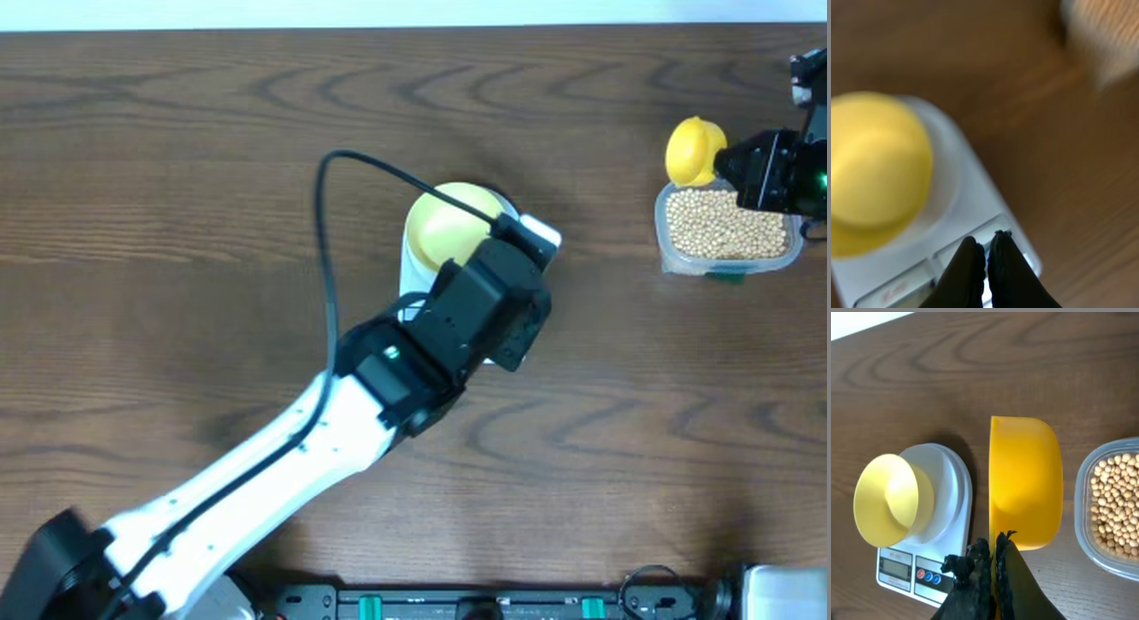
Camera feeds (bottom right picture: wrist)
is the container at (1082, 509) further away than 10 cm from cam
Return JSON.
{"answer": true}
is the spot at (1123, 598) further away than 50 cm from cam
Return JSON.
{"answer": false}
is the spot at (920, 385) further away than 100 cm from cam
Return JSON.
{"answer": false}
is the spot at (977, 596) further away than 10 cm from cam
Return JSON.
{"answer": false}
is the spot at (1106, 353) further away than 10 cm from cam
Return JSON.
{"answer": true}
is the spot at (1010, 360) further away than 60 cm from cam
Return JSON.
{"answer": false}
